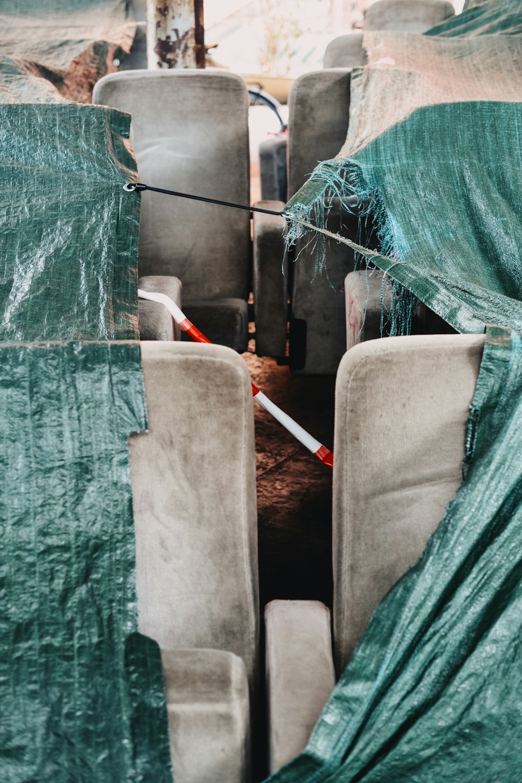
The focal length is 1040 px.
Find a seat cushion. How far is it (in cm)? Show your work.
Location: (221, 321)
Edge pixels: (183, 305), (247, 333)
Span in the image = √((247 - 183)² + (333 - 305)²) = 70 px
Actual span ≈ 25.0 cm
Depth = focal length × actual span / span in the image = 1040 × 25.0 / 70 = 371.4 cm
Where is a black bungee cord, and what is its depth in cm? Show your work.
Location: (201, 198)
Edge pixels: (125, 186), (288, 215)
Span in the image = √((288 - 125)² + (215 - 186)²) = 166 px
Actual span ≈ 47.2 cm
Depth = focal length × actual span / span in the image = 1040 × 47.2 / 166 = 295.7 cm
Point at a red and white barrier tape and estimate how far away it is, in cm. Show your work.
Location: (255, 391)
Edge pixels: (139, 288), (332, 463)
Span in the image = √((332 - 139)² + (463 - 288)²) = 261 px
Actual span ≈ 72.7 cm
Depth = focal length × actual span / span in the image = 1040 × 72.7 / 261 = 289.7 cm
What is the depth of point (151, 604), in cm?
228.3
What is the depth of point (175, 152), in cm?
373.1
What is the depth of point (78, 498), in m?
2.208
